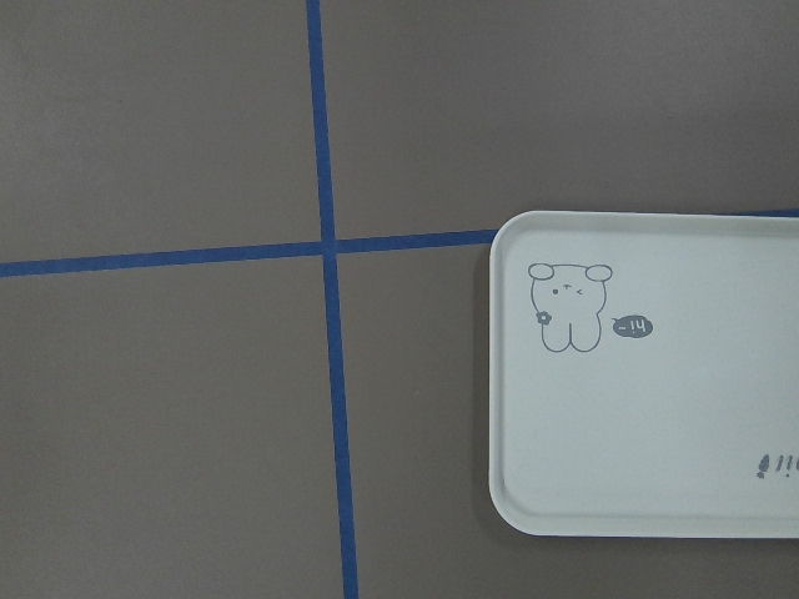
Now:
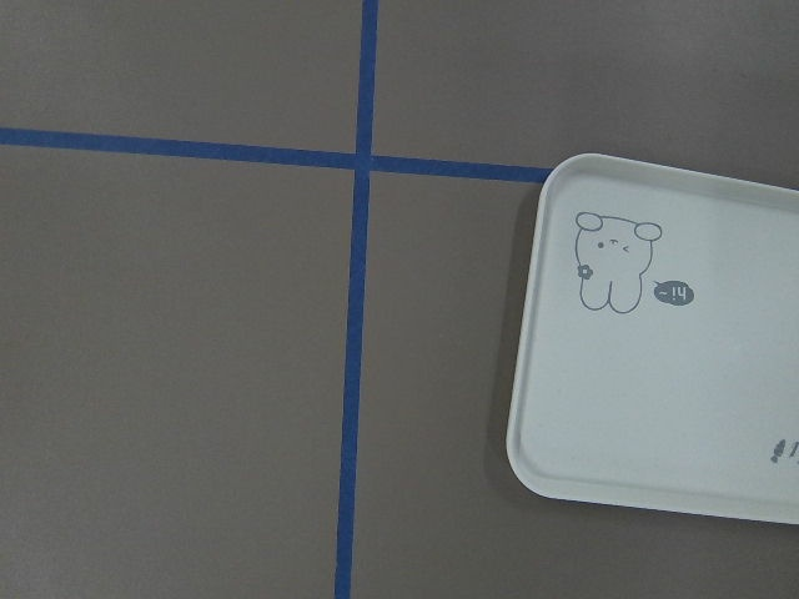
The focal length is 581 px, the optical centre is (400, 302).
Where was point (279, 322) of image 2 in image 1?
[269, 399]
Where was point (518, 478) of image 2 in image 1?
[506, 521]
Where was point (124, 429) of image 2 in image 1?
[144, 511]
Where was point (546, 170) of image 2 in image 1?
[495, 231]
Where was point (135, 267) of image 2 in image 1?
[141, 366]
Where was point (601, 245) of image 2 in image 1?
[555, 291]
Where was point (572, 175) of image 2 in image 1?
[519, 232]
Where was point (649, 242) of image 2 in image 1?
[602, 283]
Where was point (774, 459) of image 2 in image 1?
[760, 475]
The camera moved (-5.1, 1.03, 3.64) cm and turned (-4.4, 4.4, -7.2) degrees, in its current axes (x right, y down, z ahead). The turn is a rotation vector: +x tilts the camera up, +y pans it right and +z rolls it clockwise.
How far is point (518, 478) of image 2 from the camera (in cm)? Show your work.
Same point in image 1: (506, 521)
Lens distortion: small
Without the rotation = (506, 521) rotated by (4.4, -4.4, 7.2) degrees = (434, 478)
Shift in x = 434 - 518 = -84 px
Pixels from centre = 434 - 400 = 34 px
Depth = (focal length · move right - pixels from centre · move ahead) / shift = (581 · (-5.1) - 34 · 3.64) / (-84) = (-2963.1 - 123.76) / (-84) = -3086.86 / (-84) = 36.7 cm
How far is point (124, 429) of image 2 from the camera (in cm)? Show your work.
Same point in image 1: (144, 511)
Lens distortion: small
Without the rotation = (144, 511) rotated by (4.4, -4.4, 7.2) degrees = (73, 432)
Shift in x = 73 - 124 = -51 px
Pixels from centre = 73 - 400 = -327 px
Depth = (focal length · move right - pixels from centre · move ahead) / shift = (581 · (-5.1) - (-327) · 3.64) / (-51) = (-2963.1 - (-1190.28)) / (-51) = -1772.82 / (-51) = 34.8 cm
